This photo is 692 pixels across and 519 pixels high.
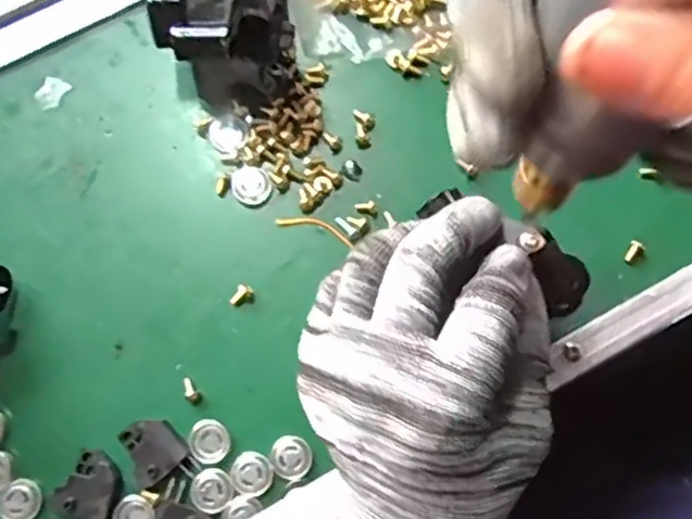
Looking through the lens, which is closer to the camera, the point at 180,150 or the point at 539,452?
the point at 539,452

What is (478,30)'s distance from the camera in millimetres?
158

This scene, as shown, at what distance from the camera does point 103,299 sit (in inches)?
12.99

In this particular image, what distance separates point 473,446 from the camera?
22.5 cm

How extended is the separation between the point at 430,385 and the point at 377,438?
26mm

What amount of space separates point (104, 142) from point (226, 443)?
6.13 inches

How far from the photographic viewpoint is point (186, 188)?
0.34 meters

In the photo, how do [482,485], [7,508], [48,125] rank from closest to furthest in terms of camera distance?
[482,485], [7,508], [48,125]

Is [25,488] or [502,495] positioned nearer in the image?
[502,495]

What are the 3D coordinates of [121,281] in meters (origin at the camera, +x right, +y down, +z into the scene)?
(-0.105, 0.010, 0.332)

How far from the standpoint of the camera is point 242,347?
0.33m

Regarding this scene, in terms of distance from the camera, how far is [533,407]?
247 millimetres

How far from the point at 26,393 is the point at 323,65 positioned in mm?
207

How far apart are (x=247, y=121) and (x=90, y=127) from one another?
0.253ft

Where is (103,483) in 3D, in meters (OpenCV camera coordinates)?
(-0.103, 0.096, 0.304)

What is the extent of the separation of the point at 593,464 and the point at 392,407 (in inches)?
8.64

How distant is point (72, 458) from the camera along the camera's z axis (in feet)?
1.03

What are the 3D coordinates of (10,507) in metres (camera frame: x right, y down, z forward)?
(-0.146, 0.108, 0.309)

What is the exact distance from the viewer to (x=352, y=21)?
356mm

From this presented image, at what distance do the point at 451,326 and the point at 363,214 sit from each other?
0.400 feet

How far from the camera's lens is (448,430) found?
8.54 inches

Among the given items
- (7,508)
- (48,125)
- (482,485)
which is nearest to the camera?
(482,485)

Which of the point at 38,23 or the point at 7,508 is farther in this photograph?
the point at 38,23
